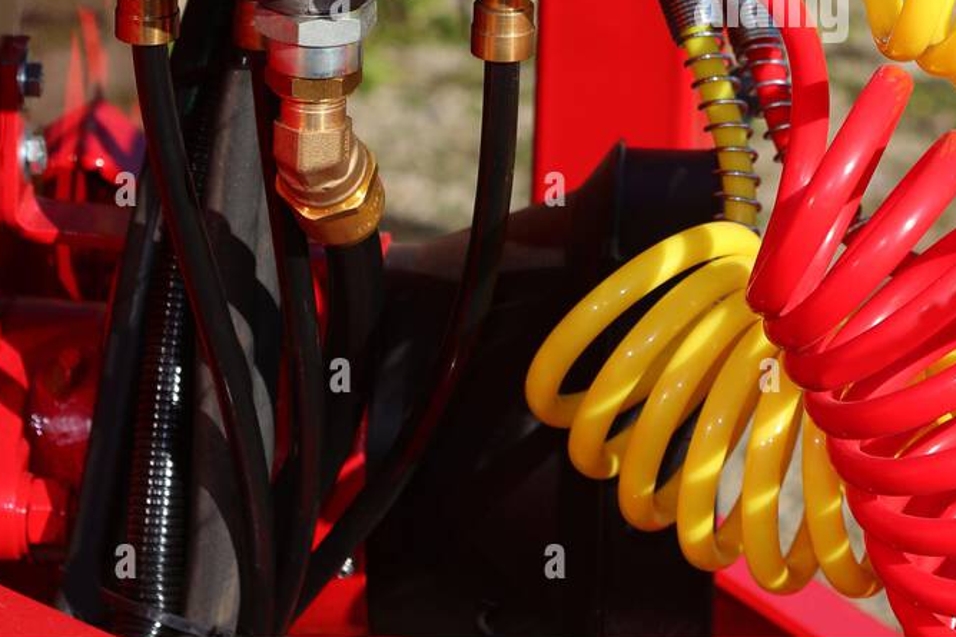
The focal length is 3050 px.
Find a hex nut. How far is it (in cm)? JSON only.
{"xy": [316, 26], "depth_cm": 78.6}
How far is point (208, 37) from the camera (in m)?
0.911
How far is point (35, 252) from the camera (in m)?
0.985
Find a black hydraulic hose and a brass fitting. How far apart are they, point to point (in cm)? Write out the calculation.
Black hydraulic hose: pixel (211, 332), depth ≈ 84.5 cm
Brass fitting: pixel (324, 159), depth ≈ 81.2 cm
Gap in the image plane ≈ 6.1 cm
Depth gap = 84.5 − 81.2 = 3.3 cm
Distance = √(gap in the image plane² + depth gap²) = √(6.1² + 3.3²) = 6.9 cm
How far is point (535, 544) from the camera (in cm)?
92.8
